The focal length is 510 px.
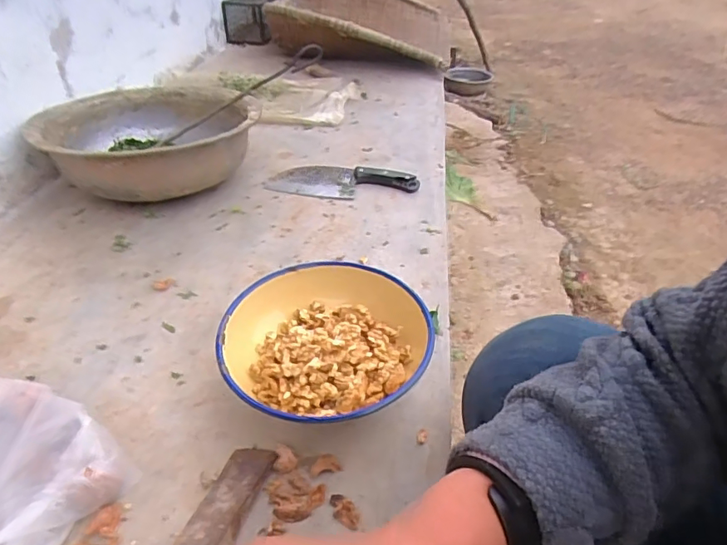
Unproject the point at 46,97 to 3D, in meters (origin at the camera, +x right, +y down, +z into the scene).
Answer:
(-0.490, -0.270, 0.789)

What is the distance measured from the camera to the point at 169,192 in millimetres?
726

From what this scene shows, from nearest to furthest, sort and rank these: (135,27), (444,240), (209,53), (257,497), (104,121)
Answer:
(257,497) → (444,240) → (104,121) → (135,27) → (209,53)

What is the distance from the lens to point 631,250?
4.123 ft

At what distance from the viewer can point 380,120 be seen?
1.07 m

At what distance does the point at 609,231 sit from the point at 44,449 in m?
1.31

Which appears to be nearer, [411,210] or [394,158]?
[411,210]

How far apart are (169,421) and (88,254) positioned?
1.039 feet

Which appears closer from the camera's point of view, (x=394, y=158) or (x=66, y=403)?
(x=66, y=403)

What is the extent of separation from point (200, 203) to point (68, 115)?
25.7 cm

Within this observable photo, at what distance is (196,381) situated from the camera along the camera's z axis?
0.52 metres

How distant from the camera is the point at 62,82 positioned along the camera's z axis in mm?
825

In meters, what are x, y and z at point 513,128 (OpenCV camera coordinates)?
(0.540, -0.521, 1.843)

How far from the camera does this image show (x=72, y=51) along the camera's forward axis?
84.8 cm

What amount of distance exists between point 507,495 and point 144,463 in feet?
1.08

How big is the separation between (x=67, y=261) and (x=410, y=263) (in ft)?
1.47

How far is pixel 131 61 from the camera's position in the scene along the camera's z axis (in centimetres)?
102.4

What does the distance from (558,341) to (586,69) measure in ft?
8.07

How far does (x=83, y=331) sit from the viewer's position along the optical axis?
1.864 ft

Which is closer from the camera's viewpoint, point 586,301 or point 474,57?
point 586,301

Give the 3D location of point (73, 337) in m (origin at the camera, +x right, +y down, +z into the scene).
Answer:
(-0.318, 0.072, 0.560)

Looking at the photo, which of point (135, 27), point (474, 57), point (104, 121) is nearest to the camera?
point (104, 121)

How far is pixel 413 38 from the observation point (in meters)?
1.66
